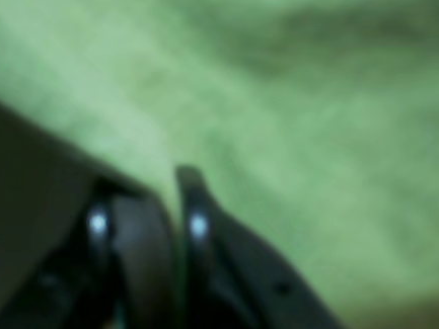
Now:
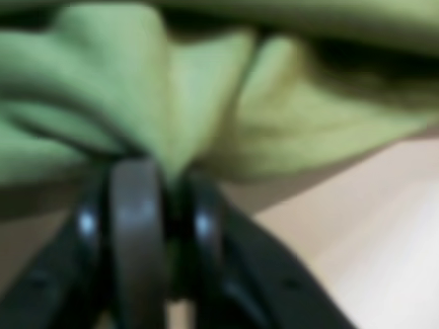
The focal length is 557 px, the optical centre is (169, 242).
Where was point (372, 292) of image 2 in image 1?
out of view
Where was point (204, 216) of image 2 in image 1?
on the gripper
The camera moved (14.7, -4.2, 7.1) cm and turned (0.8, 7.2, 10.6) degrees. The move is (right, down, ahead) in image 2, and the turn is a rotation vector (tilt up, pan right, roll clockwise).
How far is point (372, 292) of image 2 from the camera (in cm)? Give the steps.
In image 1: out of view, so can't triangulate
Depth ≈ 17.1 cm
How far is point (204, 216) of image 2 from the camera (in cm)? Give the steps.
In image 1: it moves with the camera, so can't triangulate
Depth ≈ 9.7 cm
